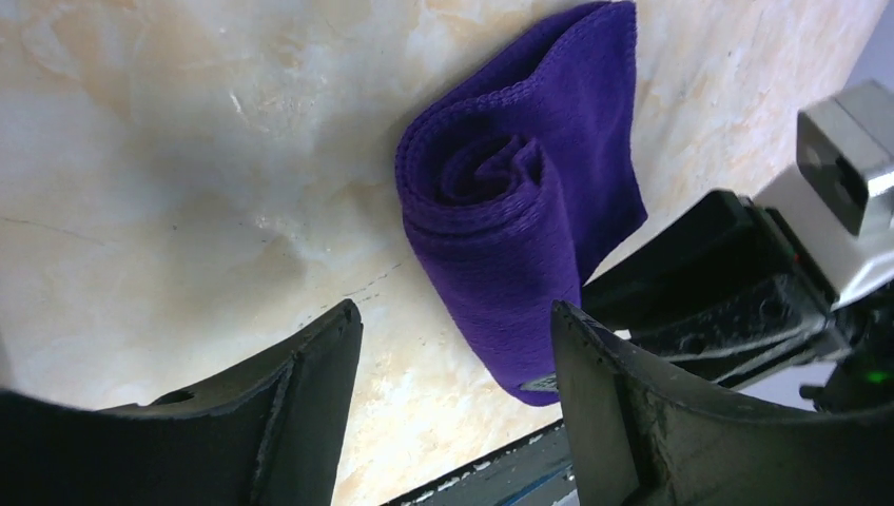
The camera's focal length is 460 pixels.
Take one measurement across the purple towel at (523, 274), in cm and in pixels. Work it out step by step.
Real size ≈ 16.5 cm
Edge pixels: (513, 42), (530, 403)
Size in the image = √((530 - 513)² + (403 - 42)²) = 361 px
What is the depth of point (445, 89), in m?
0.167
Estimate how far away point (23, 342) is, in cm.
11.3
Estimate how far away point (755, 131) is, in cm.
41.5
